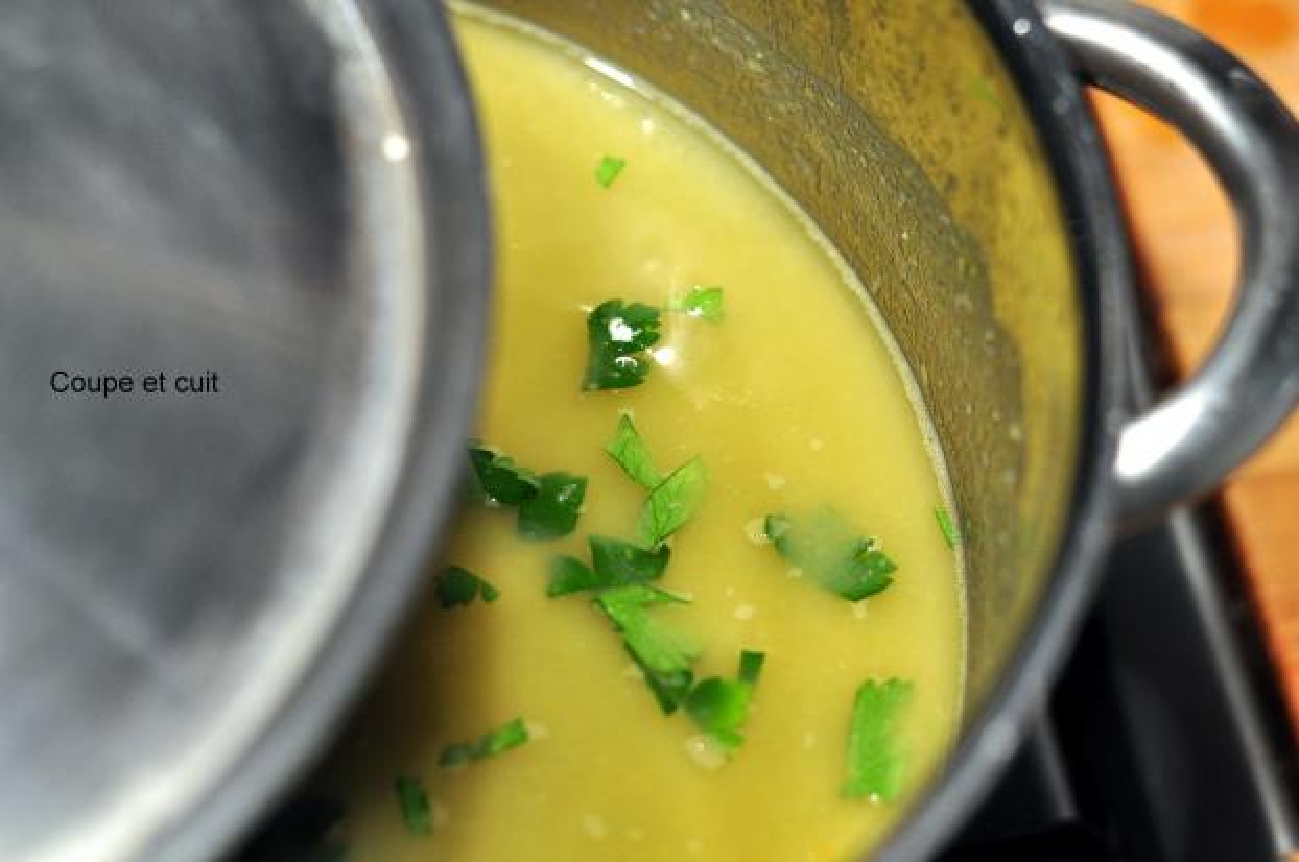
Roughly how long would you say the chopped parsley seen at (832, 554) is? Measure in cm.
2.1 cm
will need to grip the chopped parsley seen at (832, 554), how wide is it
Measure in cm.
1.0 cm
